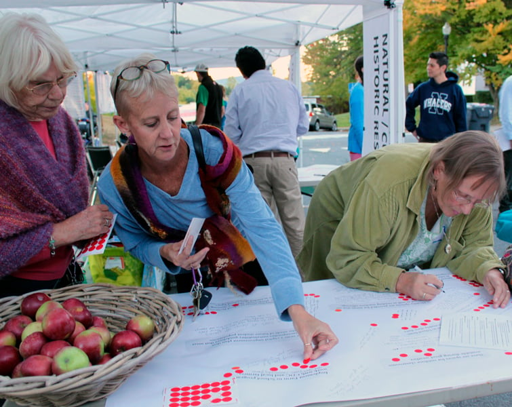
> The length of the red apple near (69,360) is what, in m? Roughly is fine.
Looks like 0.07 metres.
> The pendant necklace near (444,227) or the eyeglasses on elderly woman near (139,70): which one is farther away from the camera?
Probably the pendant necklace.
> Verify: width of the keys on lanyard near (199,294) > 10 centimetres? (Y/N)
N
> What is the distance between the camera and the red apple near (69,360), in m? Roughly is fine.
Somewhere near 1.47 metres.
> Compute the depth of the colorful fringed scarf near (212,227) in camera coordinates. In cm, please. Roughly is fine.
Approximately 196 centimetres.
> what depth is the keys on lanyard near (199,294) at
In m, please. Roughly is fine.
The keys on lanyard near (199,294) sits about 1.92 metres away.
